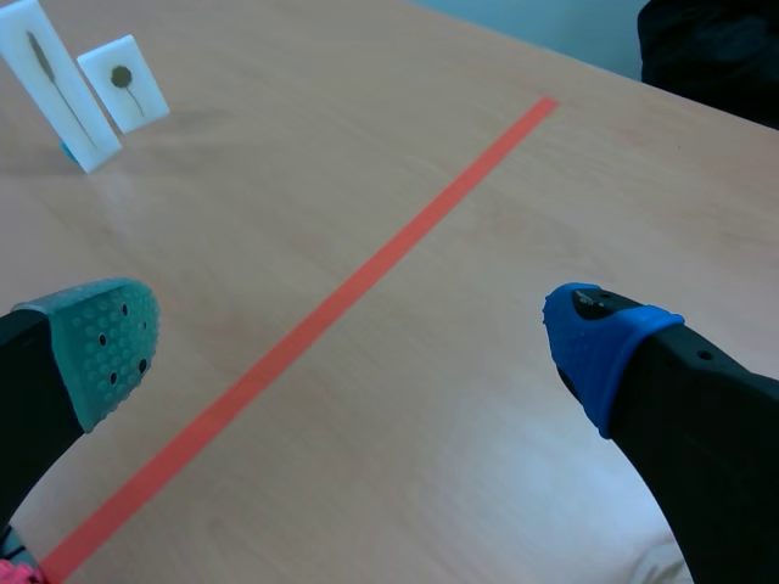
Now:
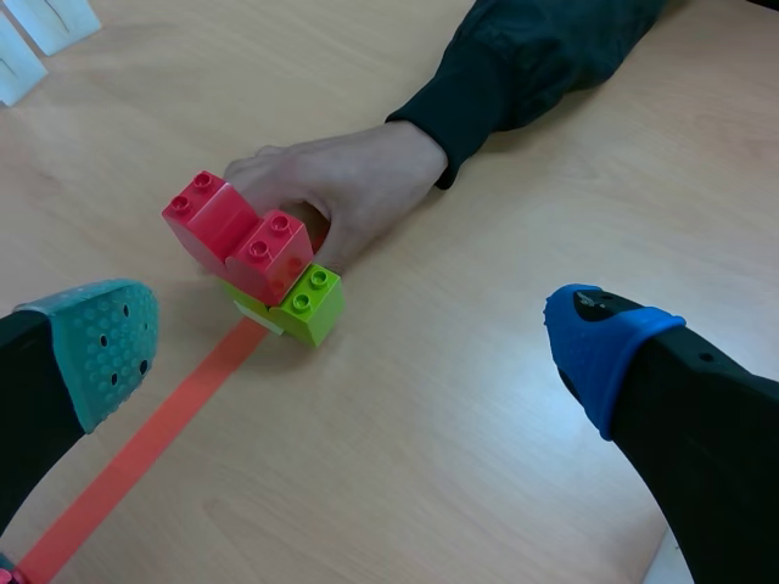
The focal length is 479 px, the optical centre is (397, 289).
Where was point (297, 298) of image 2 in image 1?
moved
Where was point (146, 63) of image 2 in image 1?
[202, 143]
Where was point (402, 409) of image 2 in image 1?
[389, 451]
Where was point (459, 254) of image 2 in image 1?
[452, 318]
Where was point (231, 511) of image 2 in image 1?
[229, 531]
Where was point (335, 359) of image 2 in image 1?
[334, 402]
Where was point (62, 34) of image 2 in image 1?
[138, 117]
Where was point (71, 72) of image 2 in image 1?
[140, 147]
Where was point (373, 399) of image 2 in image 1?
[364, 440]
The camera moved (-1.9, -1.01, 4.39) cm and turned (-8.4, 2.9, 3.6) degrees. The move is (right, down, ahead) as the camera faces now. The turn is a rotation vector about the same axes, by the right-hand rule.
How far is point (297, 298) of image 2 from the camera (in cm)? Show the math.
Same point in image 1: it moved, so can't triangulate
Depth: about 25.6 cm
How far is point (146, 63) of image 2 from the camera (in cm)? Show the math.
Same point in image 1: (202, 143)
Lens distortion: small
Without the rotation = (202, 143) rotated by (8.4, -2.9, -3.6) degrees = (149, 72)
Shift in y = 72 - 63 = 9 px, too small to triangulate
Depth: about 42.2 cm
